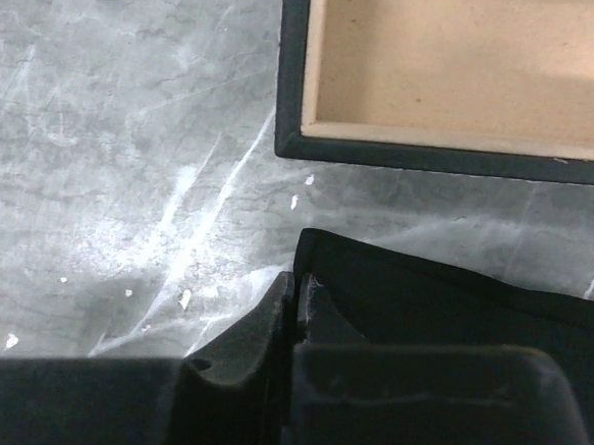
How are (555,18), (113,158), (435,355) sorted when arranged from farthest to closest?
(113,158) > (555,18) > (435,355)

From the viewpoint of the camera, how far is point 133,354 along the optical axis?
16.5 centimetres

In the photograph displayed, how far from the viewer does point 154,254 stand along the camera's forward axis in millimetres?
155

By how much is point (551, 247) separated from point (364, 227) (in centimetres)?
6.6

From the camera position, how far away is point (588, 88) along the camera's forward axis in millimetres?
131

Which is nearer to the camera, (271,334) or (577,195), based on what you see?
(271,334)

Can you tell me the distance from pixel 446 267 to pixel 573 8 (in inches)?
3.45

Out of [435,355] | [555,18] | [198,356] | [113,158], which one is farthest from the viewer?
[113,158]

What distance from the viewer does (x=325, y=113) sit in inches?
5.35

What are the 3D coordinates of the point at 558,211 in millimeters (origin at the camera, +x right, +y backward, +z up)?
(89, -146, 4)

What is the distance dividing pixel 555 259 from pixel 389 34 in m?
0.096

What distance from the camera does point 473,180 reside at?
0.144 metres

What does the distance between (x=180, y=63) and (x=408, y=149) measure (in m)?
0.081

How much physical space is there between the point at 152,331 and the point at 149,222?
0.134ft

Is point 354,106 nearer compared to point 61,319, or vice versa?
point 354,106

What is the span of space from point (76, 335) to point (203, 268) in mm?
55

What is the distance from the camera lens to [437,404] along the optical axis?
3.1cm

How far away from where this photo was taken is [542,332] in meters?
0.156

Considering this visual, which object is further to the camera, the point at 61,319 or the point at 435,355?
the point at 61,319

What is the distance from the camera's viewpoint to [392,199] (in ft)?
0.481

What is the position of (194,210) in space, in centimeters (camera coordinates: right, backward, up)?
(-3.4, -15.0, 0.4)

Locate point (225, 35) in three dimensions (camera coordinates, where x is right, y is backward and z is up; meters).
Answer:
(-0.022, -0.136, 0.057)

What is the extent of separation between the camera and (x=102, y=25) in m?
0.137
